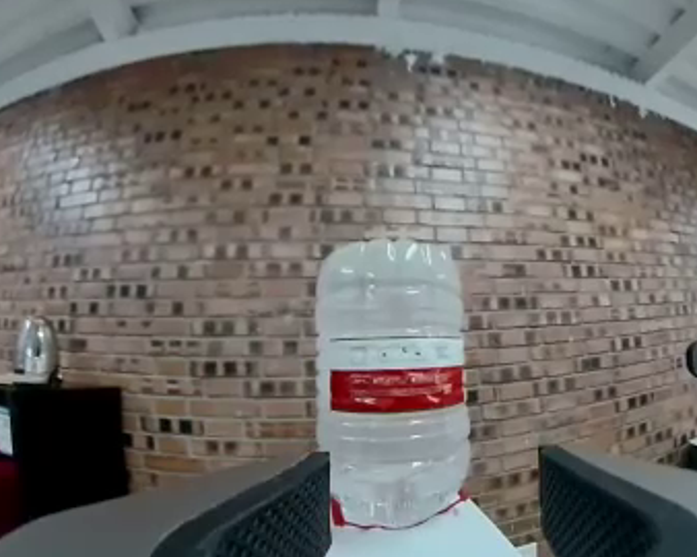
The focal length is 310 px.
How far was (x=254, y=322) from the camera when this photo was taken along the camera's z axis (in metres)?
0.992

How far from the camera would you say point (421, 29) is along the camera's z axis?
4.289 feet

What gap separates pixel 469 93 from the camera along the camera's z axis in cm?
119.0

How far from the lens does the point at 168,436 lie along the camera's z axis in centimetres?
92.2

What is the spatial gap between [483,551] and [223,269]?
1.009 meters

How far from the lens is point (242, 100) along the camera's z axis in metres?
1.208

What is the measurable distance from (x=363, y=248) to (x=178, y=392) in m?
0.850

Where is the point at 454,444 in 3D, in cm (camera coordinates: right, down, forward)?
(14.1, 24.0, 39.1)

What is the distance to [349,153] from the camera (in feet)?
3.678

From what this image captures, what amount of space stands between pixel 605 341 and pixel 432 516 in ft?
3.256

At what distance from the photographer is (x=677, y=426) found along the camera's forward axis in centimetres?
77.0

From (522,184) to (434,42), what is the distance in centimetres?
85.8

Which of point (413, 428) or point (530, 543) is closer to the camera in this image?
point (413, 428)

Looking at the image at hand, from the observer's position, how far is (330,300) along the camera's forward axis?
0.466m

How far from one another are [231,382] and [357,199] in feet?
2.339

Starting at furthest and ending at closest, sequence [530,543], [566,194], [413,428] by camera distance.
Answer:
[566,194] > [530,543] > [413,428]

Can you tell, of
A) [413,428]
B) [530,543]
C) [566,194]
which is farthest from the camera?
[566,194]

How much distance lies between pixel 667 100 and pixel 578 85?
2.995 feet

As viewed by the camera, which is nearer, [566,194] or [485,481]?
[485,481]

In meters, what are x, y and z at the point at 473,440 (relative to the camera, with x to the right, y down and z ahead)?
(0.374, 0.524, 0.859)

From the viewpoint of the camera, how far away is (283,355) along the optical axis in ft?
3.157

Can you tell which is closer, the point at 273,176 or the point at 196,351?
the point at 196,351

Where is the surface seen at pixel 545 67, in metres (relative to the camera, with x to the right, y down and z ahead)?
(0.949, -1.161, 1.253)
